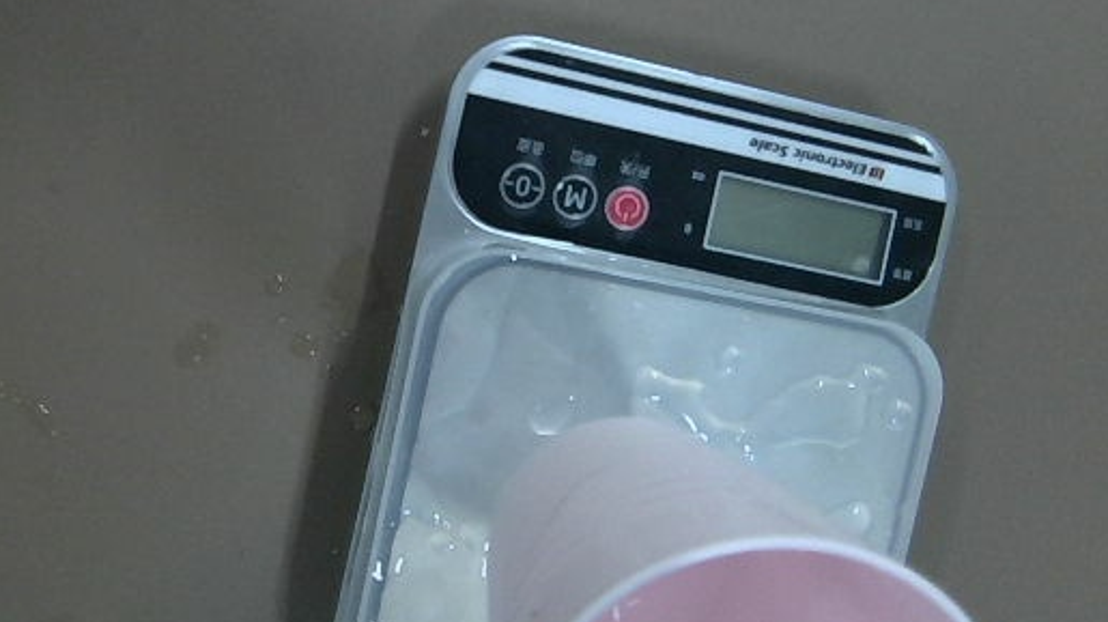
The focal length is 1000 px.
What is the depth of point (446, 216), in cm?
25.7
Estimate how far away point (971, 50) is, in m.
0.302
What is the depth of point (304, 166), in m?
0.272
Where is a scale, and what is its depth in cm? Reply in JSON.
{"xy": [704, 255], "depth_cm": 27.0}
